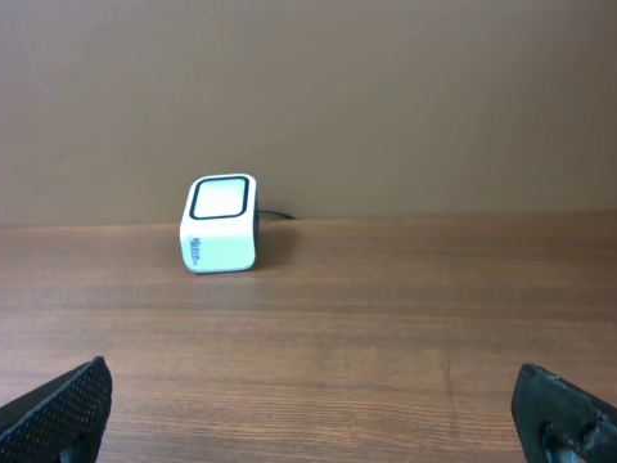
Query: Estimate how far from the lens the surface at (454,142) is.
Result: 572 millimeters or so.
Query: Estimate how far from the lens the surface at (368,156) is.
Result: 594 millimeters or so.
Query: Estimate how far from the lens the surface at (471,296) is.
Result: 434 millimeters or so.
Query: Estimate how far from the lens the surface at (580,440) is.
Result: 72 millimeters or so.
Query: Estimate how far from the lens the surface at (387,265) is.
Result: 504 millimeters or so.
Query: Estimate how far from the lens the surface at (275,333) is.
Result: 403 millimeters or so.
